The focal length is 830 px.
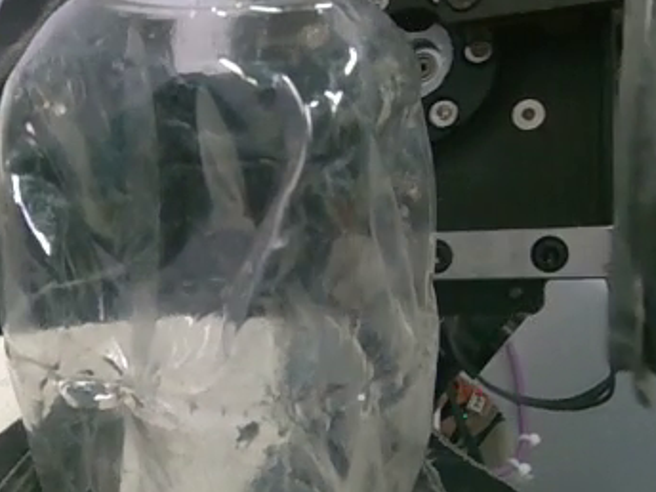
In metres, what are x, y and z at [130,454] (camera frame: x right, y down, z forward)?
(-0.022, 0.023, 0.090)

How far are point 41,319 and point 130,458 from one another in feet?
0.061

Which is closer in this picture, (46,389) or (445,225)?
(46,389)

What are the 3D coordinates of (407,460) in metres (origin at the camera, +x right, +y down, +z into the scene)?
(0.009, 0.026, 0.099)

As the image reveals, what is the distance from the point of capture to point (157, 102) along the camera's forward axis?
0.276 ft

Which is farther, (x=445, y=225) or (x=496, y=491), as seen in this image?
(x=445, y=225)

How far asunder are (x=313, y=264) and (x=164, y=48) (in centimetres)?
2.7

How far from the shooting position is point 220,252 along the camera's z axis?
0.086 metres

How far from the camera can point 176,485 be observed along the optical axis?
0.295ft

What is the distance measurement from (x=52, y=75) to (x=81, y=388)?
0.034 m

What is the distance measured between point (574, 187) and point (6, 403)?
0.378m

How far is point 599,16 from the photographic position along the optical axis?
0.149m

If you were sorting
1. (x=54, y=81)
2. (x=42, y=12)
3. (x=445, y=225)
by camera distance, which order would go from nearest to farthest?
(x=54, y=81)
(x=42, y=12)
(x=445, y=225)

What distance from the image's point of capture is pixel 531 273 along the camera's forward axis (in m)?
0.148

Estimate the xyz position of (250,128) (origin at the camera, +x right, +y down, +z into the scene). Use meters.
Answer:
(-0.008, -0.012, 0.085)

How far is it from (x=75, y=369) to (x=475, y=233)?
8.4 centimetres

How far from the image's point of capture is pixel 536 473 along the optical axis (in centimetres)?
57.7

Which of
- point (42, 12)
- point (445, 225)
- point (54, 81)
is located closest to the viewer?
point (54, 81)

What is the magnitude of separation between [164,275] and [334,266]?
0.059 ft

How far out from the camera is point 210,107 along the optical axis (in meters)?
0.084

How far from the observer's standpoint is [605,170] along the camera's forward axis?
0.148 metres

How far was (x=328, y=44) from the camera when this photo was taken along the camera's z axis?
8.8cm
